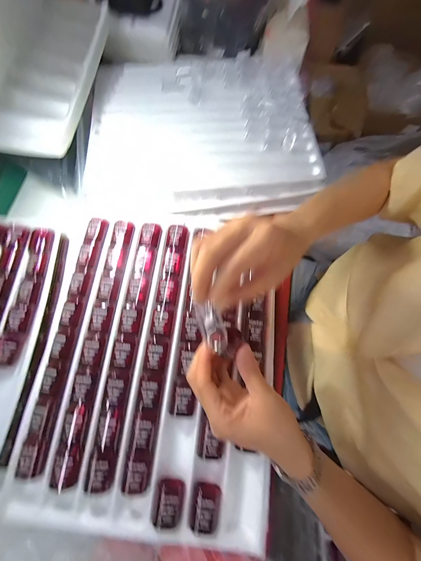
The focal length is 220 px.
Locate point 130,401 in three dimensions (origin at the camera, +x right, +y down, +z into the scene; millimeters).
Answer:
(-99, 149, 274)

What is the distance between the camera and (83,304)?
308mm

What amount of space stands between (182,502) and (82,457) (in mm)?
126

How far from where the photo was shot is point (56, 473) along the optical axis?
0.253 m

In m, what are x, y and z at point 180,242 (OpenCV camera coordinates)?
(-0.045, -0.057, 0.329)

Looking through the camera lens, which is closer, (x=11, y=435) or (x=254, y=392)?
(x=254, y=392)

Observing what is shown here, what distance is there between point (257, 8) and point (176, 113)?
0.263m

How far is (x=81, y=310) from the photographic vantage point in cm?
30.6

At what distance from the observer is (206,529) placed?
0.803ft

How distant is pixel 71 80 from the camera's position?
346mm

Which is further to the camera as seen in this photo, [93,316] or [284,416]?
[93,316]

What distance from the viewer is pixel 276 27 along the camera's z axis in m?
0.471

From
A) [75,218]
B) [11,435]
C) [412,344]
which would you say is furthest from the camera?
[75,218]

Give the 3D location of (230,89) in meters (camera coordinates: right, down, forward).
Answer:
(0.037, -0.363, 0.419)

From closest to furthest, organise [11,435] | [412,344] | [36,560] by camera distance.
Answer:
[412,344] < [36,560] < [11,435]

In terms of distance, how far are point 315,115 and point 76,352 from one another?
3.975ft

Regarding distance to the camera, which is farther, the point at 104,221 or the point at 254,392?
the point at 104,221

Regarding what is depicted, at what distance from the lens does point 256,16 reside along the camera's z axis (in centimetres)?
43.5

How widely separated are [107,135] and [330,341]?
0.485 meters

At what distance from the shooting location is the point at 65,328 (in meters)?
0.299

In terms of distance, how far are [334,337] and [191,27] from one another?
637 millimetres

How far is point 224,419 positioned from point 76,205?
0.415 metres

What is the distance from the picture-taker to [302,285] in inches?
17.57
